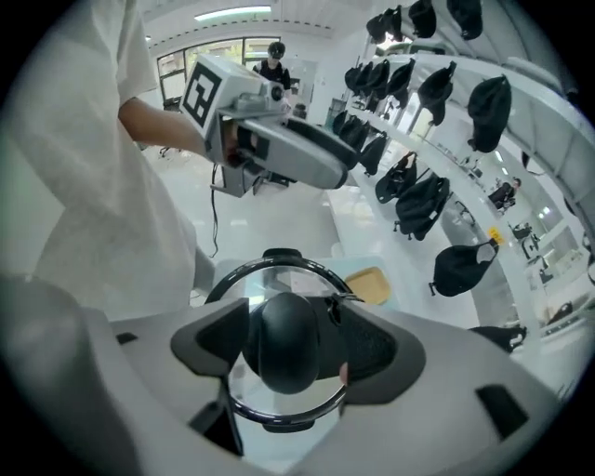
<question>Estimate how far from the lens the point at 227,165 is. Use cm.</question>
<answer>13.8 centimetres</answer>
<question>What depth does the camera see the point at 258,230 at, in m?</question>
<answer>1.350 metres</answer>
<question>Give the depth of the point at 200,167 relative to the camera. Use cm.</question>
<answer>184.4 centimetres</answer>
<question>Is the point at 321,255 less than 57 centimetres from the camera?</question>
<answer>nope</answer>
